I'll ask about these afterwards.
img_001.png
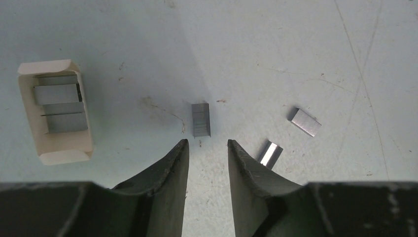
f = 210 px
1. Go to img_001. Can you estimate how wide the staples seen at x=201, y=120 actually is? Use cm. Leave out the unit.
1.3
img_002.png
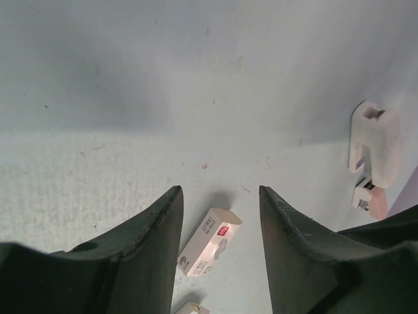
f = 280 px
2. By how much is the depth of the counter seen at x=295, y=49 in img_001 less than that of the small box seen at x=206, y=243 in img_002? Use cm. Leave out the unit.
4.7
